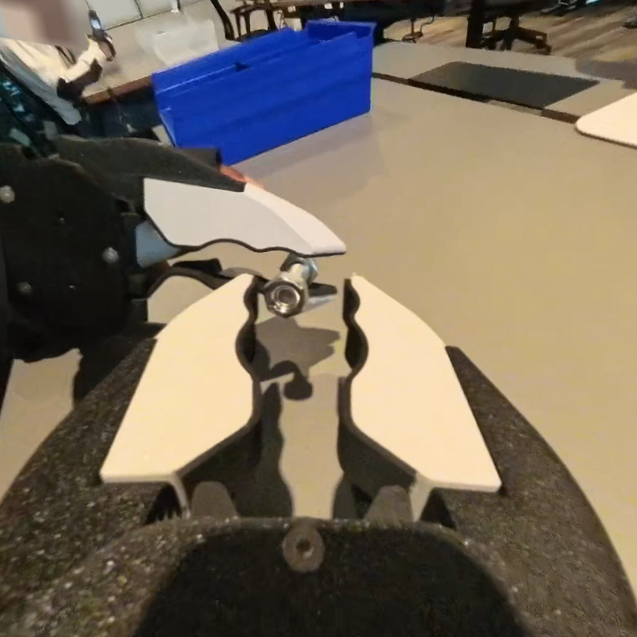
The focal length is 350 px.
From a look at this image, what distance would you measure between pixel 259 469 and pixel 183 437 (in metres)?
0.14

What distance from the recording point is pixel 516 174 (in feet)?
1.09

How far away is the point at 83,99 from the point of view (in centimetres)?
148.4

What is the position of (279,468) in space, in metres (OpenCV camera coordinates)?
(-0.021, 0.078, 0.188)

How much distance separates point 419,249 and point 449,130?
22.9 centimetres

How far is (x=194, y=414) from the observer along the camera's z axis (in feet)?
0.23

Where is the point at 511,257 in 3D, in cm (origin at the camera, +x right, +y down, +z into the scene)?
(13.9, -4.5, 26.2)

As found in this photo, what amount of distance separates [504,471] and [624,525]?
136 millimetres

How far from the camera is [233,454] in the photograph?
7.1cm

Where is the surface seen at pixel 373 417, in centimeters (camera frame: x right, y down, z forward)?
(1.1, 2.0, 7.3)

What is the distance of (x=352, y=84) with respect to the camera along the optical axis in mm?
470

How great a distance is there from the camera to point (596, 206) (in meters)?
0.28

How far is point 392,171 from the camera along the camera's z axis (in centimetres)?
37.9

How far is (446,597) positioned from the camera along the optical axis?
0.154 ft

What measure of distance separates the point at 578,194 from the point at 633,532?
0.25m

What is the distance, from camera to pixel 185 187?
139 millimetres

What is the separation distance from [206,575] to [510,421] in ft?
0.20
